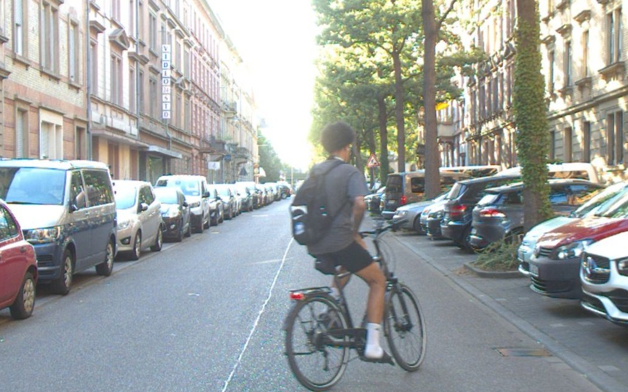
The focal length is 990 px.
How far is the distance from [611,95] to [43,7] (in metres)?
20.1

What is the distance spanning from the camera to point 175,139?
2464 inches

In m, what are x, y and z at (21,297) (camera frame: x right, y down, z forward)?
(-3.53, 1.16, 11.96)

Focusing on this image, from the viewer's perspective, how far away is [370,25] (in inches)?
1574

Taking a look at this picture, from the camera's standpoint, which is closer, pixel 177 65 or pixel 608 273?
pixel 608 273

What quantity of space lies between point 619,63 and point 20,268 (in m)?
27.1

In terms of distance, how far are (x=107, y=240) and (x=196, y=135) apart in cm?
5837

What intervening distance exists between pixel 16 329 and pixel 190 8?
212 ft

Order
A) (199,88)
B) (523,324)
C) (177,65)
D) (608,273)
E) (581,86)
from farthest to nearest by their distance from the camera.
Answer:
(199,88) > (177,65) > (581,86) > (523,324) > (608,273)

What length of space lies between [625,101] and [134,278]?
22562 mm

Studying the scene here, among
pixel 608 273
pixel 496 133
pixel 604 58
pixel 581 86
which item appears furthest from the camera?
pixel 496 133

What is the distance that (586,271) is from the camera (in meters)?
10.2

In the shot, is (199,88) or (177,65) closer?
(177,65)

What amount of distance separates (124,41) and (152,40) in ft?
33.6

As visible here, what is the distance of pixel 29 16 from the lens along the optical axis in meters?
31.7

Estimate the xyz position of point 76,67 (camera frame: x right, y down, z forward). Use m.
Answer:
(-9.19, -4.72, 38.25)

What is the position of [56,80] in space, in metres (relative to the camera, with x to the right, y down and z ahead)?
(-9.10, -3.90, 35.02)

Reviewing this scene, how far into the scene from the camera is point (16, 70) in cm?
3039

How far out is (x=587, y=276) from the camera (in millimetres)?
9918

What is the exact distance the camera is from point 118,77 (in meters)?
46.2

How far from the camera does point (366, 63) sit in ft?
157

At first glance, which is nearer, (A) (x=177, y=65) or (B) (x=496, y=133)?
(B) (x=496, y=133)

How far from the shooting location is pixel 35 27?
3262cm
